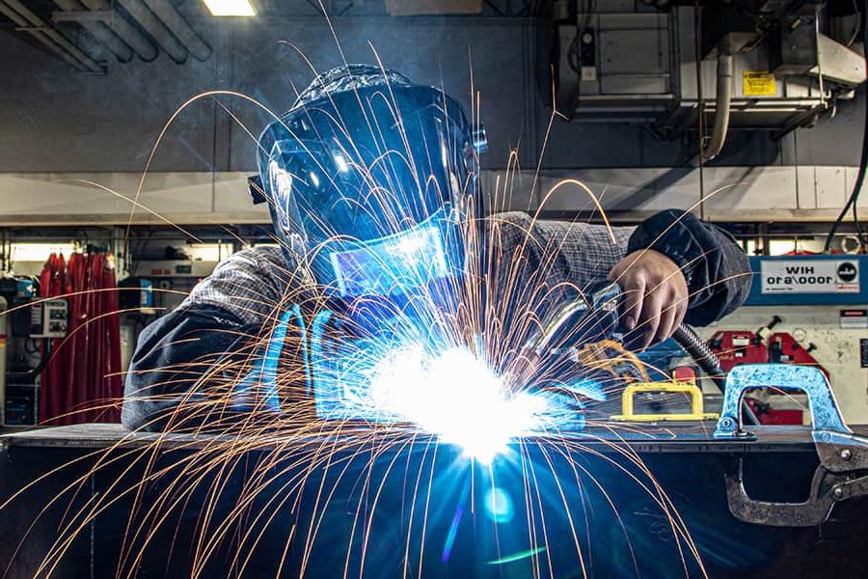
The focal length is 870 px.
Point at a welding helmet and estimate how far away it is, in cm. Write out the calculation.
Location: (371, 180)
Endpoints: (350, 65), (391, 292)
Size in pixels = √((391 − 350)² + (292 − 65)²) = 231 px
True size ≈ 30.5 cm
Distance from the camera = focal length × true size / size in pixels = 870 × 30.5 / 231 = 114.9 cm
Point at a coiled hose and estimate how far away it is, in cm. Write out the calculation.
Location: (707, 363)
Endpoints: (678, 326), (755, 424)
Size in pixels = √((755 − 678)² + (424 − 326)²) = 125 px
True size ≈ 15.5 cm
Distance from the camera = focal length × true size / size in pixels = 870 × 15.5 / 125 = 107.9 cm
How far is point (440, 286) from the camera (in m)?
1.175
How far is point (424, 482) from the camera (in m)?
0.758
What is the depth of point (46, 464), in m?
0.786
